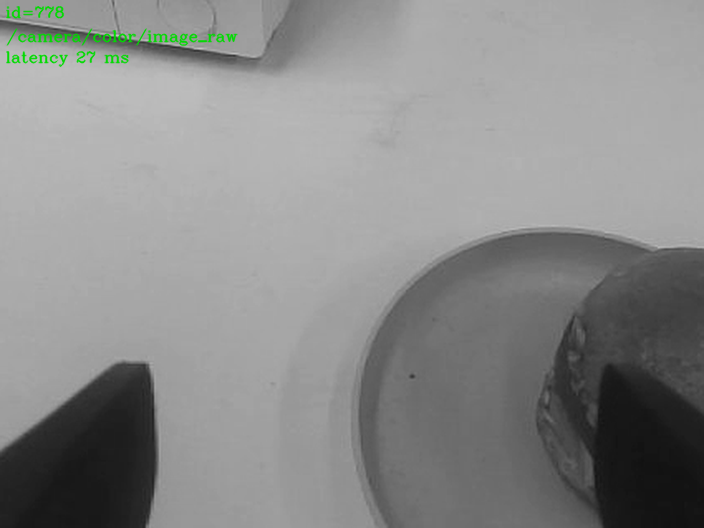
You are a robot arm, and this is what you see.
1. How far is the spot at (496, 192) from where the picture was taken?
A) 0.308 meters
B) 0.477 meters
B) 0.477 meters
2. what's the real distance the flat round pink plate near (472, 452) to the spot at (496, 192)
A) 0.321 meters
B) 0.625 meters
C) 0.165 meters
C) 0.165 meters
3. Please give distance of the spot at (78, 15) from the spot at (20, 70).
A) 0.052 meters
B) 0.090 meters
A) 0.052 meters
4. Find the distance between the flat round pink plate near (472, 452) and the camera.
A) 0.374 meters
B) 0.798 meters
A) 0.374 meters
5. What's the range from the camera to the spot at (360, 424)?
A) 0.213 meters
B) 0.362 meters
B) 0.362 meters
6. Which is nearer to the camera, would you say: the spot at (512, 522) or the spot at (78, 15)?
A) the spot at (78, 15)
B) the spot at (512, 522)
B) the spot at (512, 522)
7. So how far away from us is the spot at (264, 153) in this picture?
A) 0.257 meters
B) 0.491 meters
B) 0.491 meters
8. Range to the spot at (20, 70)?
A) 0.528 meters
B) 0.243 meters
A) 0.528 meters
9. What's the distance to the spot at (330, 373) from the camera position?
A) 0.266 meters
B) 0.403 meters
B) 0.403 meters
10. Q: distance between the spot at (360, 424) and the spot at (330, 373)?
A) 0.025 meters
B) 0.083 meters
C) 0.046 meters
C) 0.046 meters
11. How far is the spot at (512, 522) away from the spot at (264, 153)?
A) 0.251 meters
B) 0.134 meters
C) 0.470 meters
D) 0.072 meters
A) 0.251 meters
